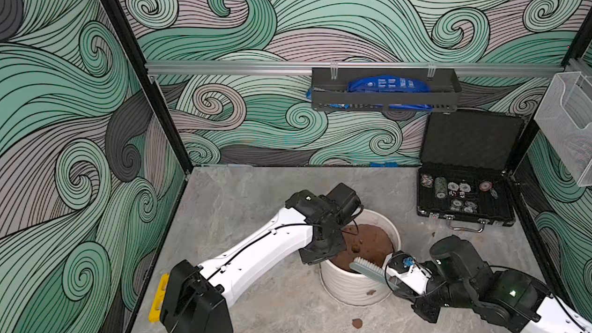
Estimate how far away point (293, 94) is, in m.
1.054
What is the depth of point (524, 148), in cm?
117.8
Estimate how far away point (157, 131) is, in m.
1.077
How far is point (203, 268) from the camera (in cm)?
47.0
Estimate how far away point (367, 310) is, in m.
0.898
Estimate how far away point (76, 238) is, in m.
0.741
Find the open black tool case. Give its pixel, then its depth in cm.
(464, 181), 117.7 cm
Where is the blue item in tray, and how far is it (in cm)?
(398, 84), 94.0 cm
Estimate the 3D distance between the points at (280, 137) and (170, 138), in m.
0.361
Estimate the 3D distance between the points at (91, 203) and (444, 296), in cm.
79.4
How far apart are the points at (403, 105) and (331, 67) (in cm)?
22.7
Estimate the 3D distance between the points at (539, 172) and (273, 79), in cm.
90.2
